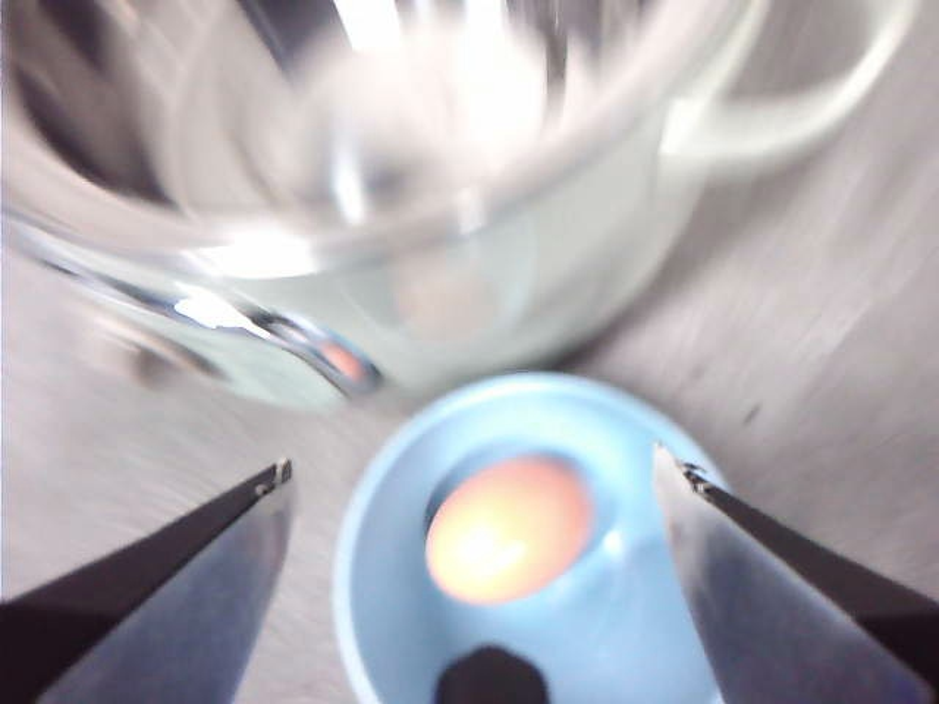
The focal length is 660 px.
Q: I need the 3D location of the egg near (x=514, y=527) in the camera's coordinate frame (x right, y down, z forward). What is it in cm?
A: 1.1, 5.9, 22.0
